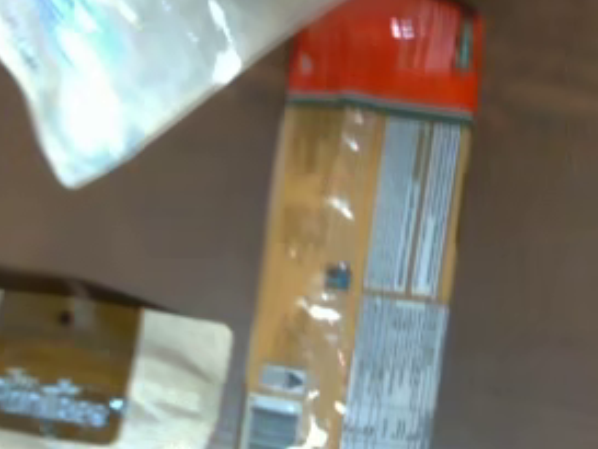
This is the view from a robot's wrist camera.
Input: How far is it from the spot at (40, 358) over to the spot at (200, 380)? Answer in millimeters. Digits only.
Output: 74
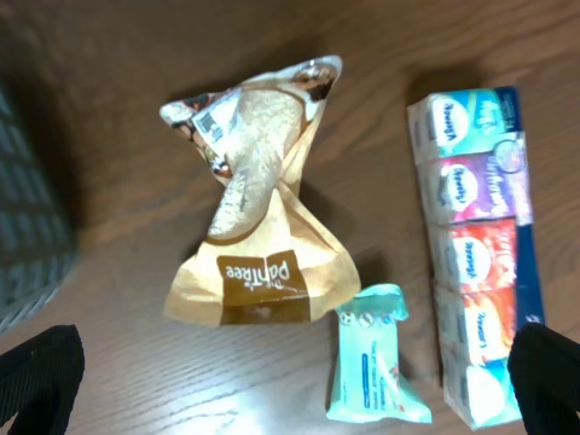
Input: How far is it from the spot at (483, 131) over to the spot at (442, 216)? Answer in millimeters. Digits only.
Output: 74
